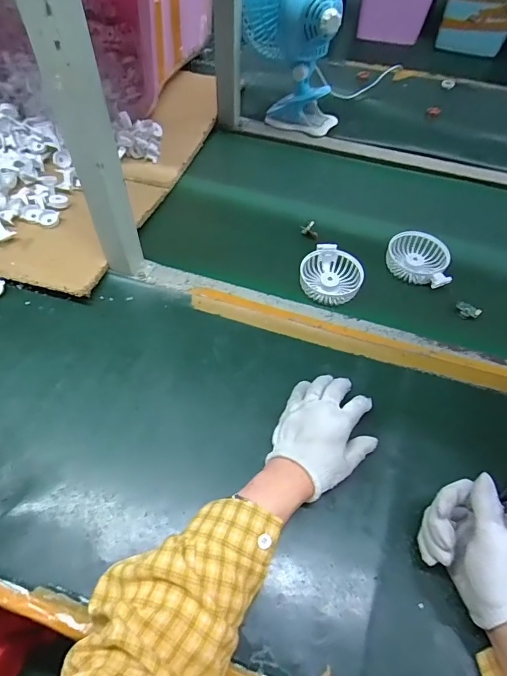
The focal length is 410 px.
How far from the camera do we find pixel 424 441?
0.482 m

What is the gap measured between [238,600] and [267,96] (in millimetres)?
911

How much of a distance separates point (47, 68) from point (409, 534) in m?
0.570

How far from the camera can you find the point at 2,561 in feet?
1.323

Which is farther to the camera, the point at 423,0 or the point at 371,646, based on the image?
the point at 423,0

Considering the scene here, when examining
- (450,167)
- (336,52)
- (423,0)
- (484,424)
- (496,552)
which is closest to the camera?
(496,552)

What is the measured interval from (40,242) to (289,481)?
491 millimetres

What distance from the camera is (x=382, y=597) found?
1.306 ft

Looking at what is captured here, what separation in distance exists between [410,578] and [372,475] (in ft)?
0.329

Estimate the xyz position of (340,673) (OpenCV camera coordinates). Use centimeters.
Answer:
(7.7, 29.5, 36.4)

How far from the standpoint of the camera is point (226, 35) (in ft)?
2.255

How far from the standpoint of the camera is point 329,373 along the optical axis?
0.517m

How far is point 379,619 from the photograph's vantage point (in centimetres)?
38.9

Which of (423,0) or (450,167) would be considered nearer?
(450,167)

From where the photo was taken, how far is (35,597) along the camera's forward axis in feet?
1.262

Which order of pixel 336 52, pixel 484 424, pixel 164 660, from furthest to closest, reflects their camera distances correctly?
1. pixel 336 52
2. pixel 484 424
3. pixel 164 660

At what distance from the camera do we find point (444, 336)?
61.4 cm

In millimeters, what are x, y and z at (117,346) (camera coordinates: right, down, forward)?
(-177, 11, 540)

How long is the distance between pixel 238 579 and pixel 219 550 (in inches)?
1.13

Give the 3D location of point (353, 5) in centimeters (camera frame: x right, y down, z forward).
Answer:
(48.5, -161.6, 200.9)

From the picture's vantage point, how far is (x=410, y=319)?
0.627 metres

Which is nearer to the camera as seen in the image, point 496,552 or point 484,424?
point 496,552

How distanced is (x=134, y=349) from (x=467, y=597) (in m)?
0.443
